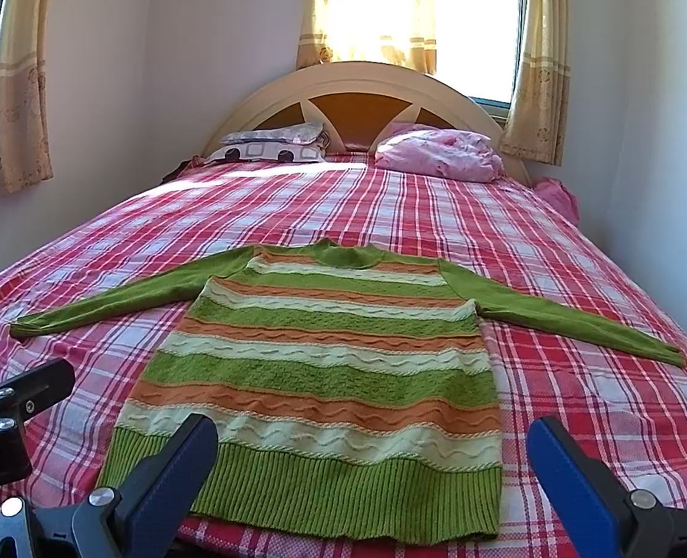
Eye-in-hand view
> Which is further into the scene, the surface at [123, 225] or the surface at [566, 161]? Use a full sentence.
Depth comparison of the surface at [123, 225] and the surface at [566, 161]: the farther is the surface at [566, 161].
> In this image, which is closer: the surface at [334, 76] or the surface at [261, 454]? Use a full sentence.
Of the surface at [334, 76] and the surface at [261, 454], the lower depth value goes to the surface at [261, 454].
> How far from the camera would you say the surface at [580, 202] is? Roughly is fine. Use a full sentence.
The estimated depth of the surface at [580, 202] from the camera is 2.0 meters.
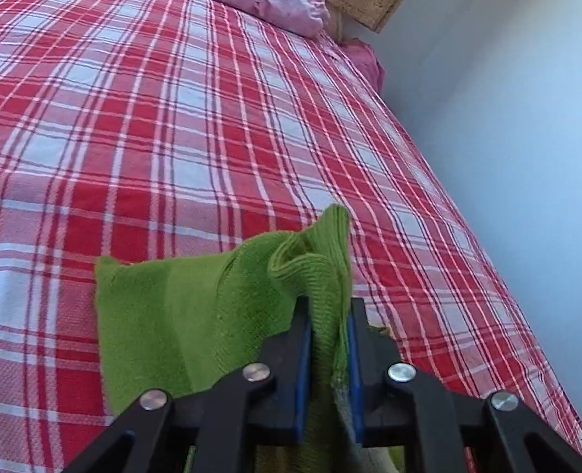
> Which is further into the scene, the surface at [575, 2] or the surface at [102, 384]? Use a full sentence.
Depth comparison of the surface at [575, 2] and the surface at [102, 384]: the farther is the surface at [575, 2].
> In this image, which is closer: the surface at [543, 197] or the surface at [432, 140]? Use a full sentence.
Of the surface at [543, 197] and the surface at [432, 140], the lower depth value goes to the surface at [543, 197].
> How far from the camera would you say the surface at [78, 332] is? Roughly is fine. Use a full sentence.
The estimated depth of the surface at [78, 332] from the camera is 0.2 meters.
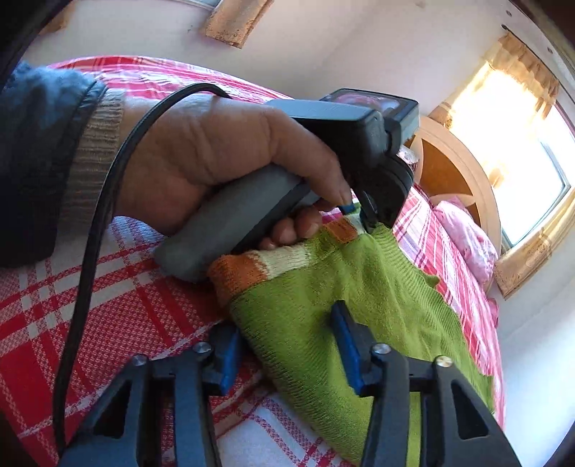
> Which is further into the scene, the surface at [123, 252] or the surface at [446, 158]? Use a full sentence.
Depth comparison of the surface at [123, 252] and the surface at [446, 158]: the farther is the surface at [446, 158].
> In this image, which is closer: the surface at [418, 325] or the surface at [169, 213]? Use a full sentence.
Of the surface at [418, 325] and the surface at [169, 213], the lower depth value goes to the surface at [169, 213].
> How far from the camera would you say the surface at [170, 215] is? Roughly is fine. Use a full sentence.
The estimated depth of the surface at [170, 215] from the camera is 0.1 meters.
